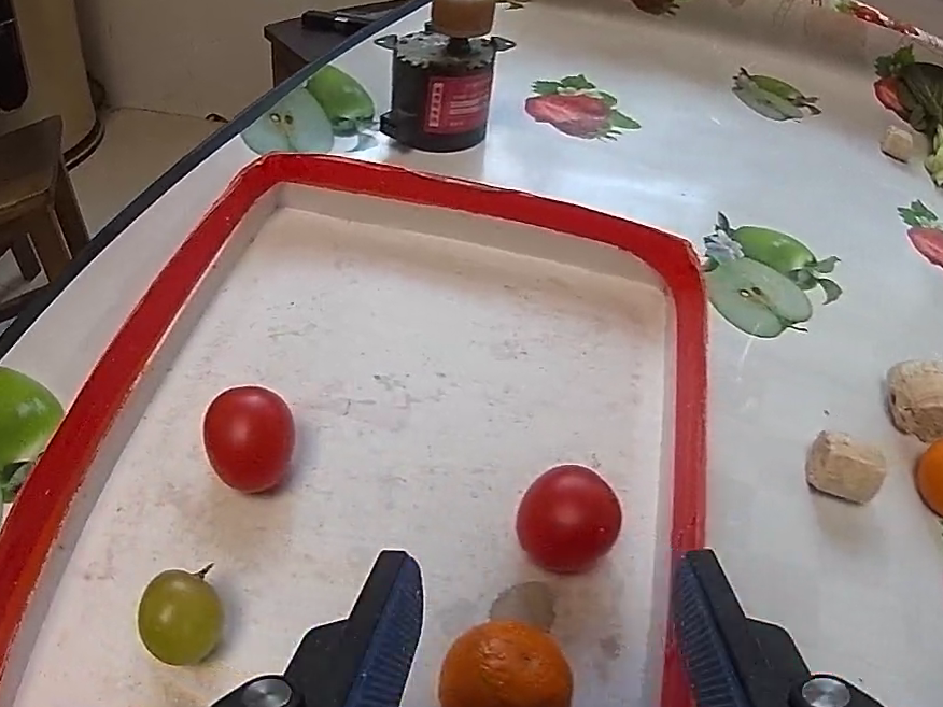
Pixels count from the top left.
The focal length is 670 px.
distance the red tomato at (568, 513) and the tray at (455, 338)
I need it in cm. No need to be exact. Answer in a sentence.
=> The Euclidean distance from the red tomato at (568, 513) to the tray at (455, 338) measures 10 centimeters.
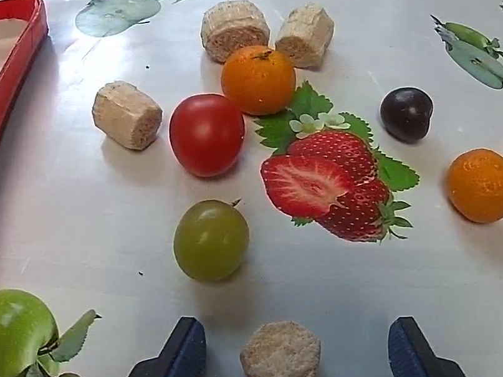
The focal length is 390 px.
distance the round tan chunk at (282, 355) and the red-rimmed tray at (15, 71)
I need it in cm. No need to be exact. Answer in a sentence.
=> The Euclidean distance from the round tan chunk at (282, 355) to the red-rimmed tray at (15, 71) measures 19 centimeters.
